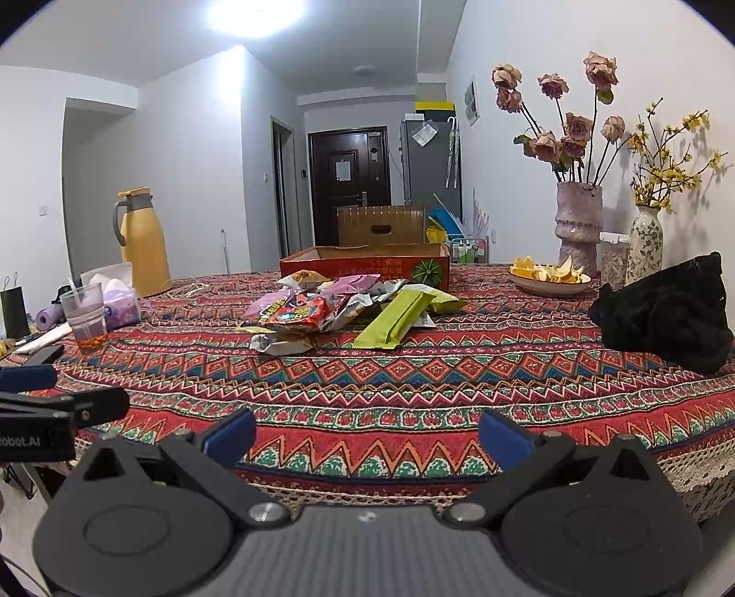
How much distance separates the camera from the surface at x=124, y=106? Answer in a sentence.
I'd estimate 229.0cm.
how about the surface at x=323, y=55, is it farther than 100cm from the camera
Yes.
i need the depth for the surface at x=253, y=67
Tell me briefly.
About 256.0cm.
